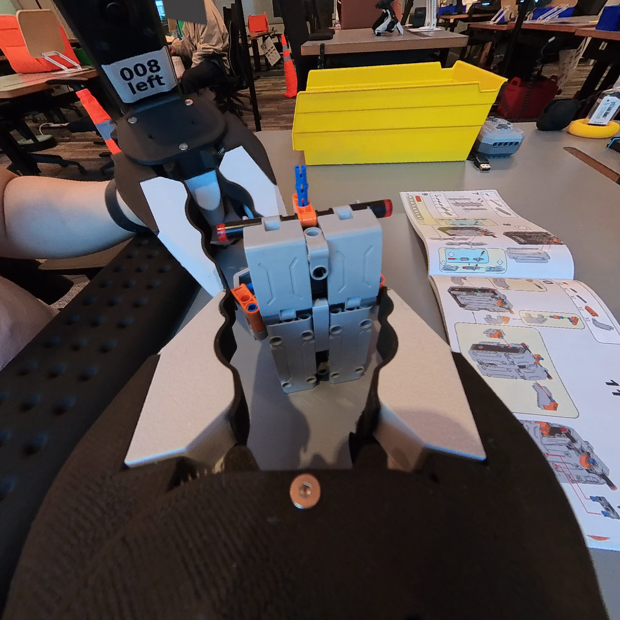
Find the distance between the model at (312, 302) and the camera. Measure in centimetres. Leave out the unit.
11.9
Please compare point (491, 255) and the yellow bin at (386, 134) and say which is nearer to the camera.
point (491, 255)
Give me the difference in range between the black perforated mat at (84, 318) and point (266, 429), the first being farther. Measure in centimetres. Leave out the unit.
4.2
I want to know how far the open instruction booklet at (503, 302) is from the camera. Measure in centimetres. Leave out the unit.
21.1
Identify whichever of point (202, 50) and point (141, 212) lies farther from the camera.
point (202, 50)
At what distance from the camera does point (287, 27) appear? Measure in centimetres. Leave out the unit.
149.4
